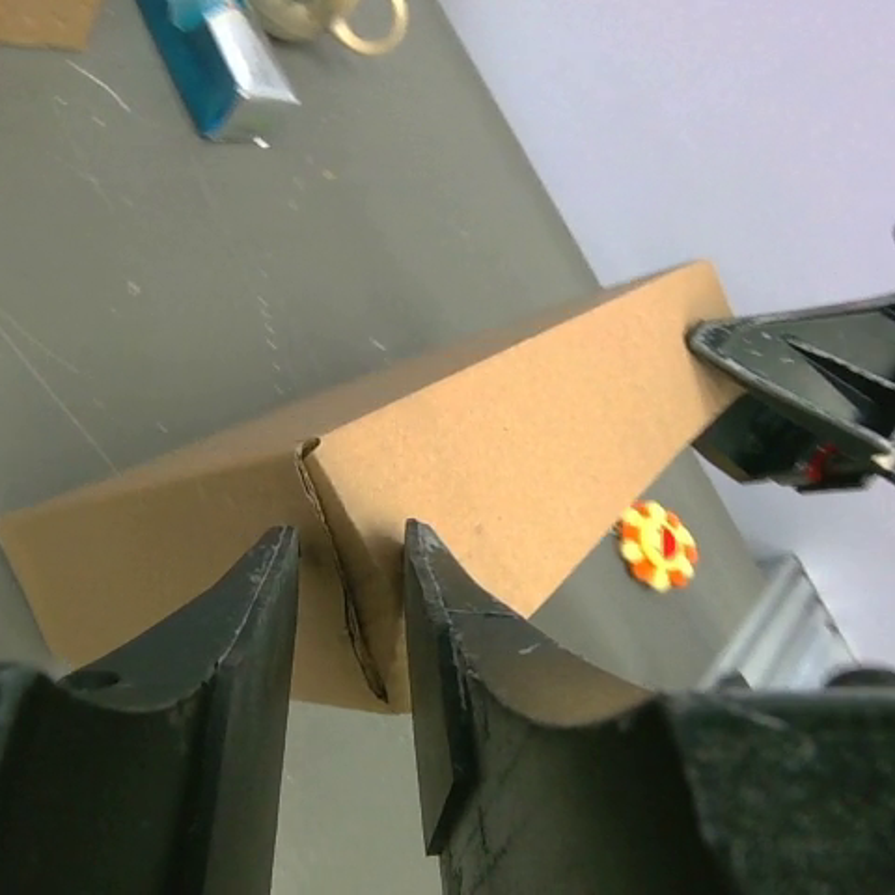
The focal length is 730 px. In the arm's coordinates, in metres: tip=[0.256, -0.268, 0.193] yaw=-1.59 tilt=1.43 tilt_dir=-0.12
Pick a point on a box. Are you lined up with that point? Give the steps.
Box: pixel (515, 437)
Spot straight below the gripper: (346, 542)
Gap right in the image ≈ 0.054 m
Gap up in the image ≈ 0.043 m
Image right, in the arm's axes = (cos(yaw), sin(yaw)) = (cos(-1.59), sin(-1.59)) = (-0.019, -1.000)
Image up, in the arm's axes = (-sin(yaw), cos(yaw)) = (1.000, -0.019)
Move = gap right · image right + gap up · image up = 0.054 · (-0.019, -1.000) + 0.043 · (1.000, -0.019) = (0.042, -0.055) m
New position = tip + move = (0.256, -0.268) + (0.042, -0.055) = (0.298, -0.323) m
Length of the move = √(0.042² + (-0.055)²) = 0.069 m
Lined up (within 0.02 m)? 0.069 ≥ 0.02, so no
